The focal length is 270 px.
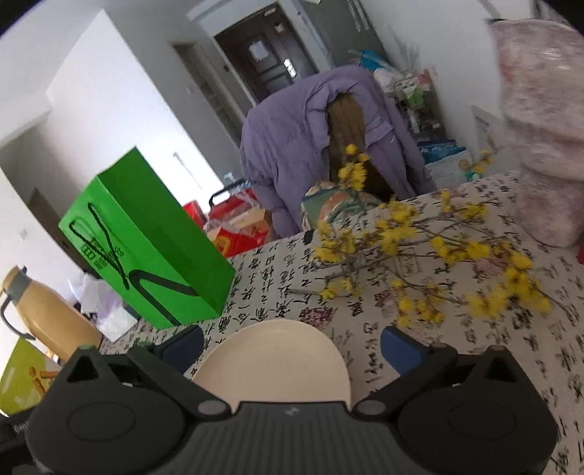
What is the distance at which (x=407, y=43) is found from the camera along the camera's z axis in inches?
49.66

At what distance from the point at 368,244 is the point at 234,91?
171.77 inches

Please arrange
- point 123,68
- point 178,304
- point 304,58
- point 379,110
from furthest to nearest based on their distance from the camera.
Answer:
point 304,58 → point 123,68 → point 379,110 → point 178,304

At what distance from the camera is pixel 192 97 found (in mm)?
2542

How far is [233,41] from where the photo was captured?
130.20 inches

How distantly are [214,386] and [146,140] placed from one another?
9.522 feet

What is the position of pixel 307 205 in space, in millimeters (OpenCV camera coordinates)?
(43, -172, 786)

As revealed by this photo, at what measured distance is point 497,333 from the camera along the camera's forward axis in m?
0.20

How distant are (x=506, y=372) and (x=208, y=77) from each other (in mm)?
4339

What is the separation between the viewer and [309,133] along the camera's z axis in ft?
2.79

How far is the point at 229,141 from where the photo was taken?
310.9 centimetres

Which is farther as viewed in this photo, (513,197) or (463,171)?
(463,171)

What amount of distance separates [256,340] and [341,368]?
12.4 centimetres

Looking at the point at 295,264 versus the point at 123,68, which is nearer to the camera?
the point at 295,264

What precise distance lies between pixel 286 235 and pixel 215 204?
2.024ft

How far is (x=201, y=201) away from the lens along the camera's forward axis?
291.5 cm

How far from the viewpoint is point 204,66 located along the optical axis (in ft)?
9.96

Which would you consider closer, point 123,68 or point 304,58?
point 123,68

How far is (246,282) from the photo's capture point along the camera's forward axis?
1.458 ft

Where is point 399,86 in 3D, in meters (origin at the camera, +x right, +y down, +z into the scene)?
(0.650, -1.080, 1.305)

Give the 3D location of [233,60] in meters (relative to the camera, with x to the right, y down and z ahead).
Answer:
(-1.012, -3.445, 3.571)

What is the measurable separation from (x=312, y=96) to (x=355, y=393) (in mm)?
871

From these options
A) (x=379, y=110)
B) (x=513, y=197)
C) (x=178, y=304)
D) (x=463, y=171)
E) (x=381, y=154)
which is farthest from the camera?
(x=463, y=171)
